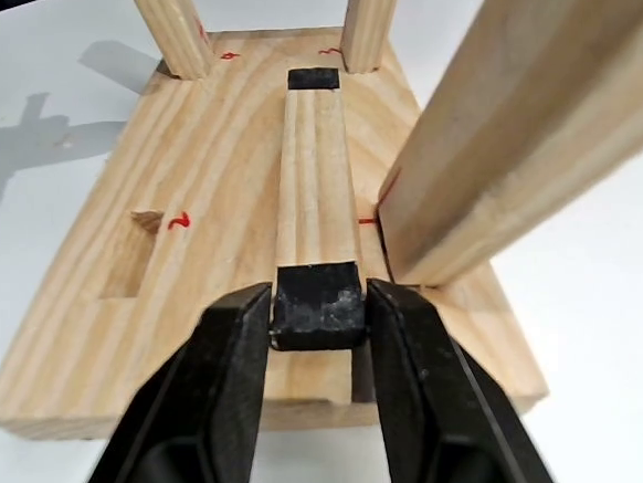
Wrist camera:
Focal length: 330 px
The surface at <356, 128> from the surface at <474, 219>, distance?
9.7 cm
Between the surface at <209, 361> and the surface at <243, 166>, which is further from where the shot was taken?
the surface at <243, 166>
Depth estimate for the surface at <274, 73>, please.
19.2 cm
Which of the surface at <510, 25> and the surface at <356, 128> is the camera farther from?
the surface at <356, 128>
So how far away from us is the surface at <474, 219> in this picture?
7.6 cm
